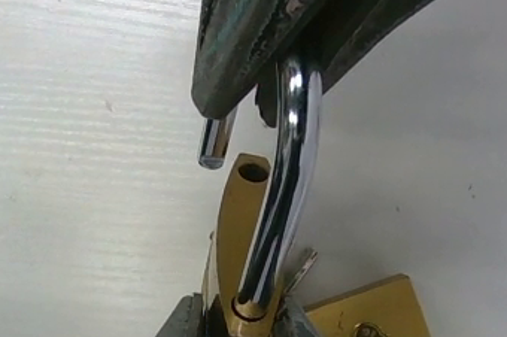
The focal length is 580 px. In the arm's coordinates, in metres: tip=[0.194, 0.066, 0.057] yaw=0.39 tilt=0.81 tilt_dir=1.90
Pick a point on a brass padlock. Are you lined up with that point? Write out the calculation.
Brass padlock: pixel (375, 324)
Spot straight below the gripper: (240, 306)
Offset right in the image ≈ 0.048 m
Offset up in the image ≈ -0.014 m
Image right, in the arm's axes = (cos(yaw), sin(yaw)) = (cos(0.39), sin(0.39)) = (0.925, 0.380)
Image up, in the arm's axes = (-sin(yaw), cos(yaw)) = (-0.380, 0.925)
Move = offset right · image right + offset up · image up = 0.048 · (0.925, 0.380) + (-0.014) · (-0.380, 0.925) = (0.050, 0.005) m
Goal = tip + move = (0.194, 0.066) + (0.050, 0.005) = (0.244, 0.071) m
Length of the move = √(0.050² + 0.005²) = 0.050 m
Lined up (within 0.02 m)? 0.050 ≥ 0.02, so no
